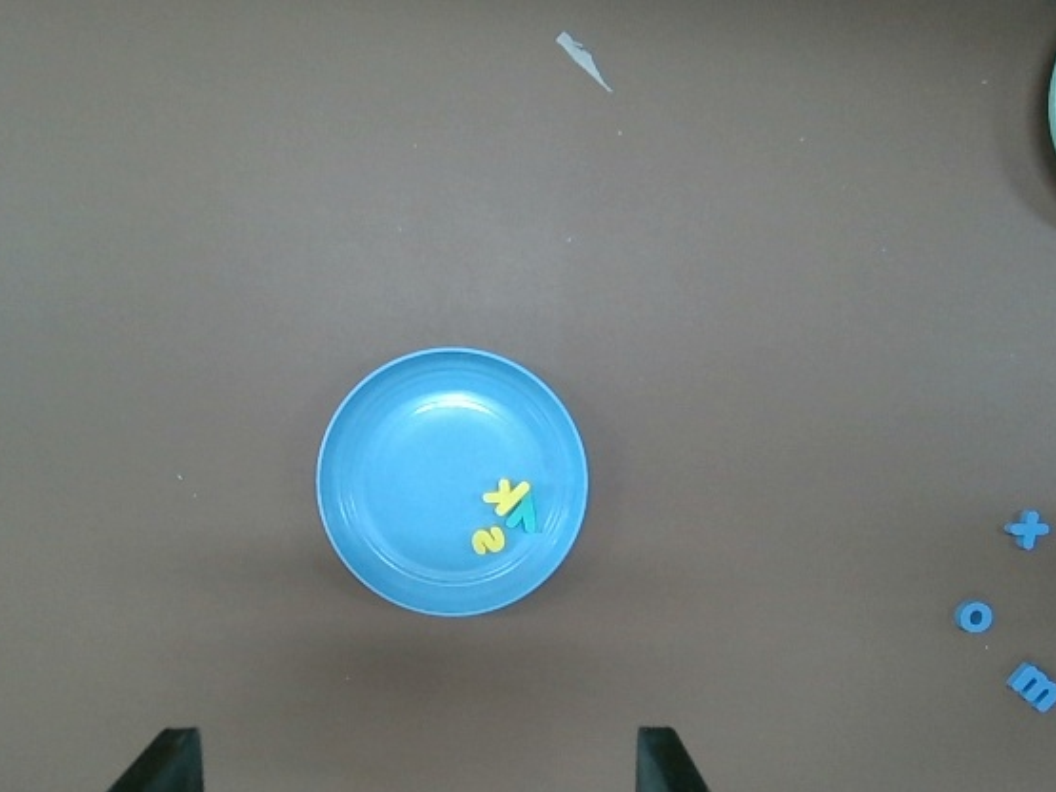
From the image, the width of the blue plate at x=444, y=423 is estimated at 0.195m.
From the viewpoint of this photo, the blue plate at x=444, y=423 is 0.551m away.
